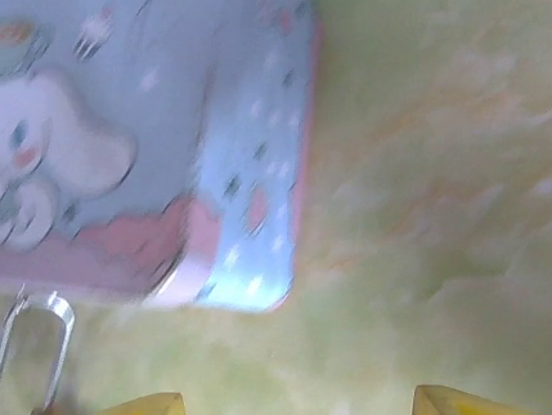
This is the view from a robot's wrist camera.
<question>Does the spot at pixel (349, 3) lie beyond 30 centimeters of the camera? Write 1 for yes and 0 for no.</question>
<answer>0</answer>
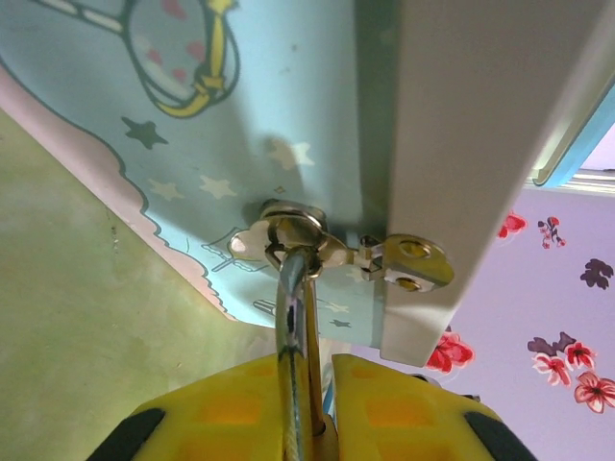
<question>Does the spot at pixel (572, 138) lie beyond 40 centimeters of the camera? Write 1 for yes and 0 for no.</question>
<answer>0</answer>
